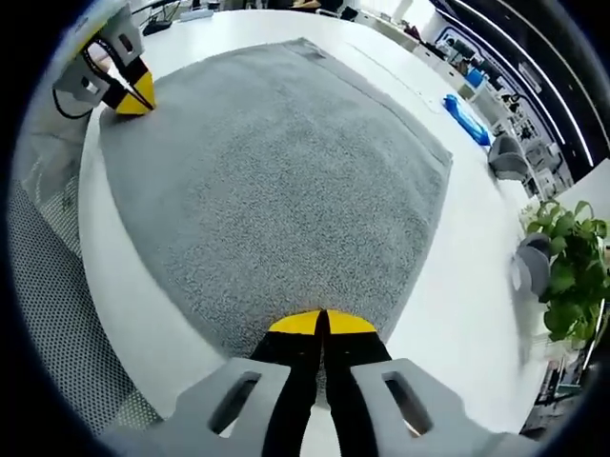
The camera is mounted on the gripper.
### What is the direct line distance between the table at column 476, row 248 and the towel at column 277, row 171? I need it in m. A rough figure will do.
0.26 metres

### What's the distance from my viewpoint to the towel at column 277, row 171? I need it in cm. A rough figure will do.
15 centimetres

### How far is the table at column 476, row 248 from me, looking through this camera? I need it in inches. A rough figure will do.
8 inches

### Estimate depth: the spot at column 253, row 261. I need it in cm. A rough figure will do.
12 centimetres

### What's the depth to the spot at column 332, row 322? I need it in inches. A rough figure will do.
4 inches

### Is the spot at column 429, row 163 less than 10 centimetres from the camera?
No

